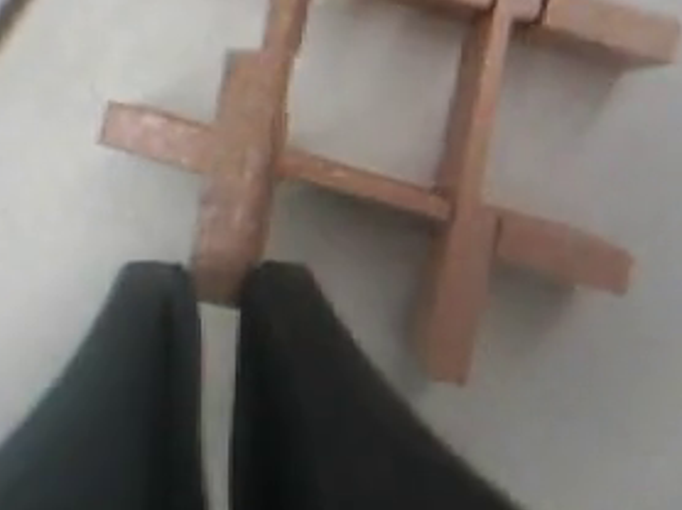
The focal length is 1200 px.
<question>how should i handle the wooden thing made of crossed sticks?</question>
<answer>gently, without twisting the joints</answer>
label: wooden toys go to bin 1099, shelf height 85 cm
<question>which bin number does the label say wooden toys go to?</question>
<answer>the label says they go to bin 1099.</answer>
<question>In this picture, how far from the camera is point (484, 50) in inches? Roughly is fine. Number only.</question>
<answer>7</answer>
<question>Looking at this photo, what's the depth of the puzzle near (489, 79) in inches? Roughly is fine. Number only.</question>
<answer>7</answer>
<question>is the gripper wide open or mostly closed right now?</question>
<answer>it's mostly closed, with just a narrow gap between the fingers.</answer>
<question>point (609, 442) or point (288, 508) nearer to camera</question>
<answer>point (288, 508)</answer>
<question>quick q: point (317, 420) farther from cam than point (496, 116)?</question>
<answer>no</answer>
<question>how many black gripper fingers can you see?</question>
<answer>two fingers</answer>
